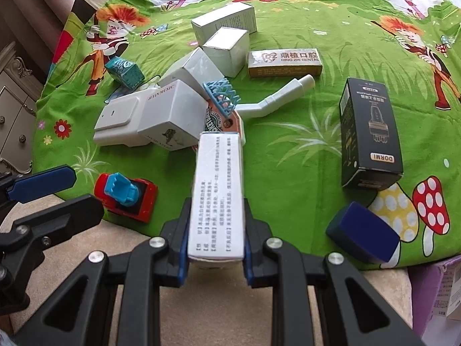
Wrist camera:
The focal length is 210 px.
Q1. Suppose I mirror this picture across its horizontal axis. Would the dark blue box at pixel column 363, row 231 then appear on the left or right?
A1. right

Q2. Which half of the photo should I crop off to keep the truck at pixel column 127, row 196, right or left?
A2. right

